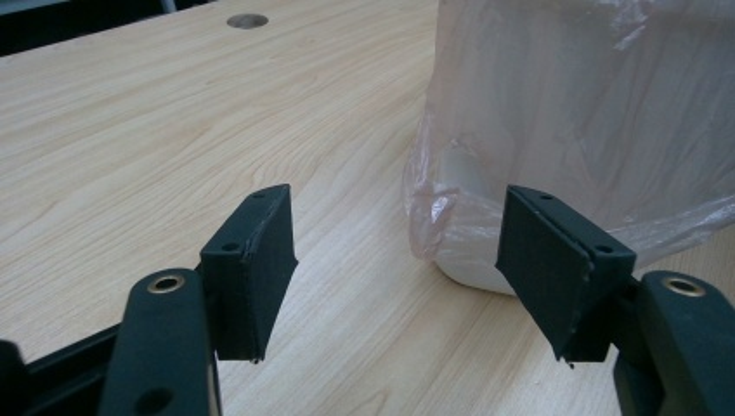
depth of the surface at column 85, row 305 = 19 cm
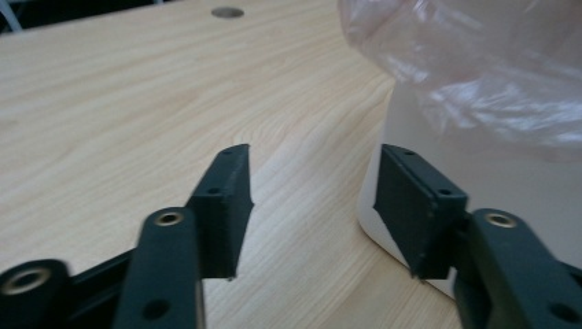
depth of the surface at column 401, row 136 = 16 cm
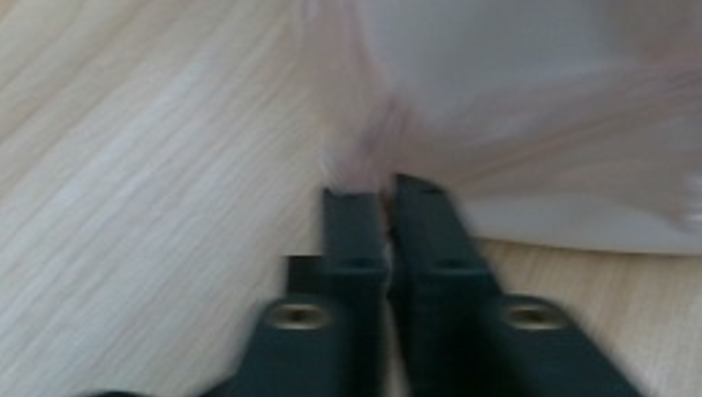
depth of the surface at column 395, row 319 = 9 cm
